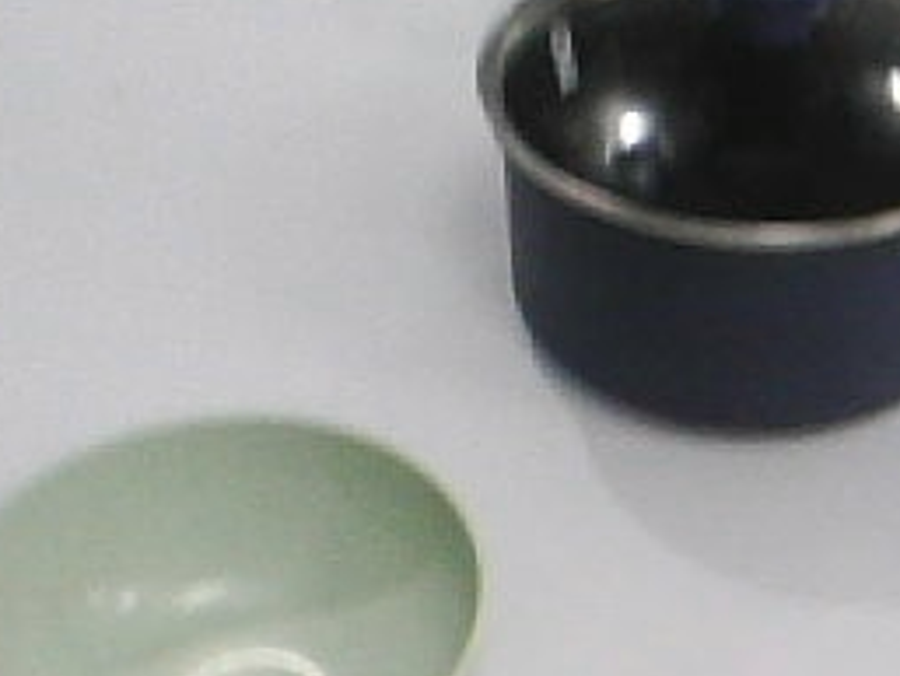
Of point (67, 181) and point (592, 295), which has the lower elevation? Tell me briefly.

The one that's lower is point (67, 181).

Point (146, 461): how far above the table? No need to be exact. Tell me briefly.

Measured up from the table, point (146, 461) is at 5 cm.

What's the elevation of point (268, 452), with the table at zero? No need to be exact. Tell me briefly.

Relative to the table, the height of point (268, 452) is 4 cm.

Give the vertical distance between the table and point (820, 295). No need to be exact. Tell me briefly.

Point (820, 295) is 7 cm above the table.

